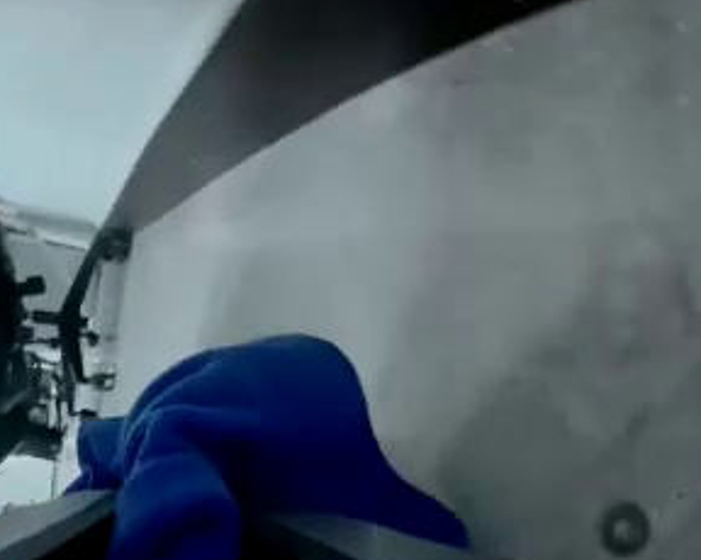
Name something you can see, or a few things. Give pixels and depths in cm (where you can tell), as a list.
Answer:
- cloth [220,429]: 9.2 cm
- grey panel [668,310]

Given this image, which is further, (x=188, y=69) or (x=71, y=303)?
(x=71, y=303)

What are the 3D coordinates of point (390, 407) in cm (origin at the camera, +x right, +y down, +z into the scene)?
(2.0, 5.5, 16.6)

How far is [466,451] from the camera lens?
0.135 meters

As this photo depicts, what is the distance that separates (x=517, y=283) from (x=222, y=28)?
17.5 cm

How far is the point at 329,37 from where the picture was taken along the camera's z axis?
0.549 ft

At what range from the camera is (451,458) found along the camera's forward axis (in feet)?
0.457

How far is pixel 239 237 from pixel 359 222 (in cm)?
15.4

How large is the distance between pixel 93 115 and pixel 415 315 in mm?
299

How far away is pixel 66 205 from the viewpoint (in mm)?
581

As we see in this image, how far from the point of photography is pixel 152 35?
6.50 inches

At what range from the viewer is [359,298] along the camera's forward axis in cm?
19.7

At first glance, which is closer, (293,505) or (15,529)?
(15,529)

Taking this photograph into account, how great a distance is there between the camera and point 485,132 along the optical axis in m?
0.152

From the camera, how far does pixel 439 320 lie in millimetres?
156

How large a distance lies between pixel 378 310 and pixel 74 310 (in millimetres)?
1034

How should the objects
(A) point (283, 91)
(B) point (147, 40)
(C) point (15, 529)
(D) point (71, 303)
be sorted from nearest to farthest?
(C) point (15, 529) < (B) point (147, 40) < (A) point (283, 91) < (D) point (71, 303)

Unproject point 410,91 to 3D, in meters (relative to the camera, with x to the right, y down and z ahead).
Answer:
(0.034, -0.091, 0.186)
